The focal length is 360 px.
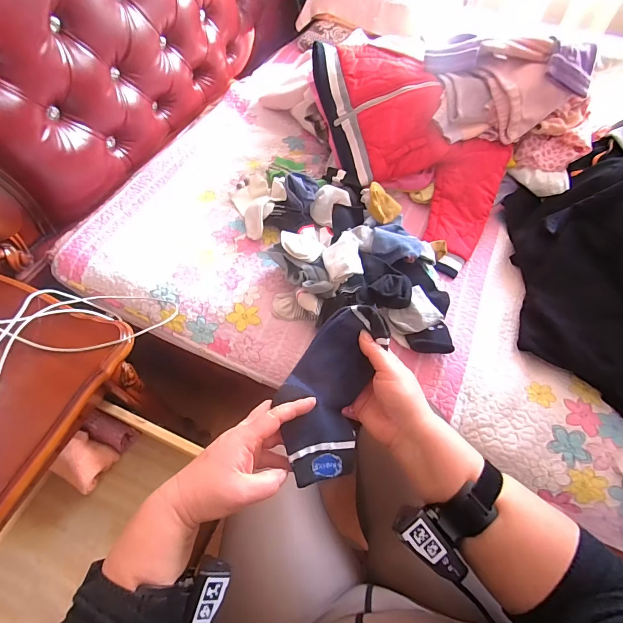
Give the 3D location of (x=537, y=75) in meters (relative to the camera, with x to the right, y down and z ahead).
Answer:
(0.431, -0.451, 0.678)

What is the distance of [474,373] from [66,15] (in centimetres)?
95.4

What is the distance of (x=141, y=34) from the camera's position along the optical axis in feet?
2.430

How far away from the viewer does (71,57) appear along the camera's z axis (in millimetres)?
640

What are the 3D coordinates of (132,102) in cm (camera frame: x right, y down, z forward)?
(-39.4, -45.9, 78.2)

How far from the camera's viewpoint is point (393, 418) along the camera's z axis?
0.362 metres

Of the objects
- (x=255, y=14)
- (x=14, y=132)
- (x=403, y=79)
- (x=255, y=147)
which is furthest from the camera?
(x=255, y=14)

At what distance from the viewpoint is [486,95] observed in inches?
27.95

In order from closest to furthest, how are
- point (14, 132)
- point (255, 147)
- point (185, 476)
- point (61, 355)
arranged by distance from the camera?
point (185, 476) → point (61, 355) → point (14, 132) → point (255, 147)

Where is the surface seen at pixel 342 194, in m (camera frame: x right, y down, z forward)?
(0.065, -0.247, 0.752)

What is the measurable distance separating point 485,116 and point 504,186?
15.3 cm

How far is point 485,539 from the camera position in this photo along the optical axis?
1.052 feet

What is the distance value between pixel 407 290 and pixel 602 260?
0.346m

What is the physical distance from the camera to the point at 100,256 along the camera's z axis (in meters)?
0.699

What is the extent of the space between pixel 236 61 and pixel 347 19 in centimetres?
35.2

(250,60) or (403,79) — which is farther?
(250,60)

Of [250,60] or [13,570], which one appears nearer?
[13,570]

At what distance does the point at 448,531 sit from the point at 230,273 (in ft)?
1.832

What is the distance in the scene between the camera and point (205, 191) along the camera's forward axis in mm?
816

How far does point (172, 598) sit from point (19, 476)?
0.949 ft

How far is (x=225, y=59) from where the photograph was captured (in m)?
1.003

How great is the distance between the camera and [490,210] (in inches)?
30.15

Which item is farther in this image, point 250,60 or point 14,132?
point 250,60
